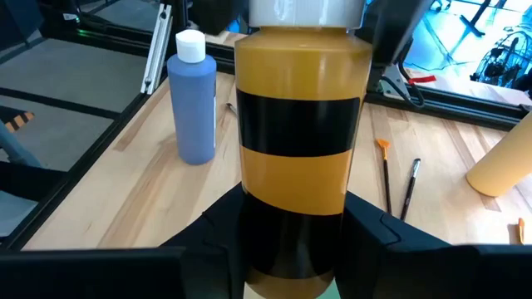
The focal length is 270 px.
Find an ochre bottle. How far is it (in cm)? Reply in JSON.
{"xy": [303, 62], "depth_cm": 5.9}
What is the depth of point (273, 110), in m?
0.065
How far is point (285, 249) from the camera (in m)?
0.078
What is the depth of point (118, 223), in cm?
28.5
